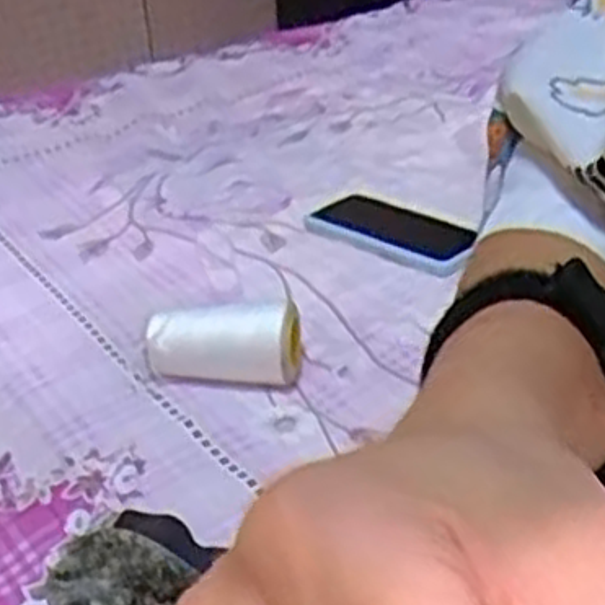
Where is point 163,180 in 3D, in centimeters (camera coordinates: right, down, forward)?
(-14.0, -12.1, 108.2)

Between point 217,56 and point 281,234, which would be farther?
point 217,56

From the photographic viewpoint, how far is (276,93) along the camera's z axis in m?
1.286

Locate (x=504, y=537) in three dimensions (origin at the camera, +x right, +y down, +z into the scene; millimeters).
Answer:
(31, 36, 159)

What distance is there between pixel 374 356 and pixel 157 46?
69.60 inches

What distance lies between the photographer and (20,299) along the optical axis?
0.877m

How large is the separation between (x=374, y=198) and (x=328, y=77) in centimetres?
33.6

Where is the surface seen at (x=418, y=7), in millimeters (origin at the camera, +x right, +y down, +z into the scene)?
(162, -410, 1563)

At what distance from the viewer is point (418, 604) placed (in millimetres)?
135

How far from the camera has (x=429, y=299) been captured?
2.803 ft

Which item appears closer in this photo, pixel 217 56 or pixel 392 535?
pixel 392 535

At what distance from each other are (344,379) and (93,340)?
0.670 feet

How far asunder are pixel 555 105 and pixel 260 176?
71.5 cm

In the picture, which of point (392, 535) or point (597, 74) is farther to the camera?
point (597, 74)

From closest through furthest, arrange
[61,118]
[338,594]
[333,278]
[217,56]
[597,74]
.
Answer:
[338,594], [597,74], [333,278], [61,118], [217,56]

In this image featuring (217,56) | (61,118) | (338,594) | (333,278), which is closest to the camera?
(338,594)

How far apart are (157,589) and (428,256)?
0.434 metres

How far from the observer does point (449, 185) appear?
1.050 metres

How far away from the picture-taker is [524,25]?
1.423 meters

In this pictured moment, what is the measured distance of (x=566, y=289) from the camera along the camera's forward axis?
0.303 metres

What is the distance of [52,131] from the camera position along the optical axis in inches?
47.04

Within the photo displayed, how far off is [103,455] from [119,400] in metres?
0.068

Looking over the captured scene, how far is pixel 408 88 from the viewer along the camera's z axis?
50.91 inches
